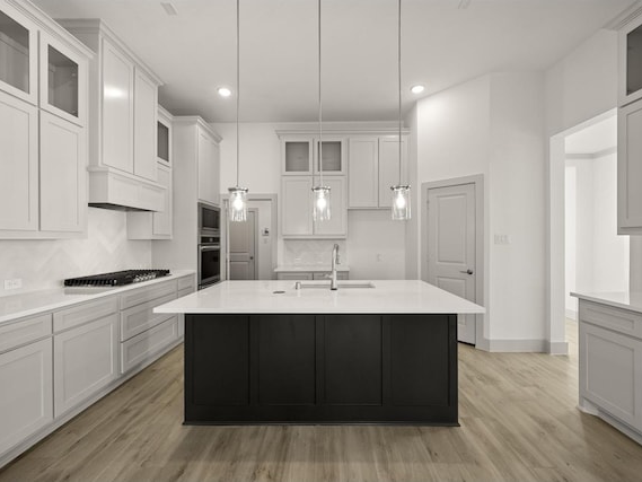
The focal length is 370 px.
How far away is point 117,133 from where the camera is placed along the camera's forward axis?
3.32m

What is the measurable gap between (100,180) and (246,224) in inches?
102

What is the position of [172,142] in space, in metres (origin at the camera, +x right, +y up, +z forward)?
(-1.89, 1.25, 4.72)

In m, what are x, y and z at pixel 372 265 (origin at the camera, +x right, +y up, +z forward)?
(0.79, -0.38, 5.63)

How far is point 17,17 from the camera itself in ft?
7.81

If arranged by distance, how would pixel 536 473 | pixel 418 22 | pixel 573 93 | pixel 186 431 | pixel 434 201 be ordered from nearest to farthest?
1. pixel 536 473
2. pixel 186 431
3. pixel 418 22
4. pixel 573 93
5. pixel 434 201

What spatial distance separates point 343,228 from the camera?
5.35 meters

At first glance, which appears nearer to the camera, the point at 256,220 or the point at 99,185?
the point at 99,185

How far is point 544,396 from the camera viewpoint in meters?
3.01

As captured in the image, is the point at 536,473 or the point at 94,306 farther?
the point at 94,306

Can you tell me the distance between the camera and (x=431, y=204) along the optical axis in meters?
4.76

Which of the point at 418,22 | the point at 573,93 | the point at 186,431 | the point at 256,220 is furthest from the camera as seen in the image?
the point at 256,220

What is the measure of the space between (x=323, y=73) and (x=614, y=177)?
4.55 meters

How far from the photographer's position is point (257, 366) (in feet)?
8.32

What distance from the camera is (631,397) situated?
2.25m

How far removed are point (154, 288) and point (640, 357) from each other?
388 cm

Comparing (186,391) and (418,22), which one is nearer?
(186,391)

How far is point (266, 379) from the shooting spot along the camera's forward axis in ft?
8.33

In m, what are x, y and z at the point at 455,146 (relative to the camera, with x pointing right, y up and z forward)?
(1.63, 1.15, 4.48)

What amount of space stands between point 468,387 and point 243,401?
1929mm

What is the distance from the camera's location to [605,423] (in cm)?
256

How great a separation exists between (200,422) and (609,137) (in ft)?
19.1

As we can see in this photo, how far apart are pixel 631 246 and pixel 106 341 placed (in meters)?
4.35
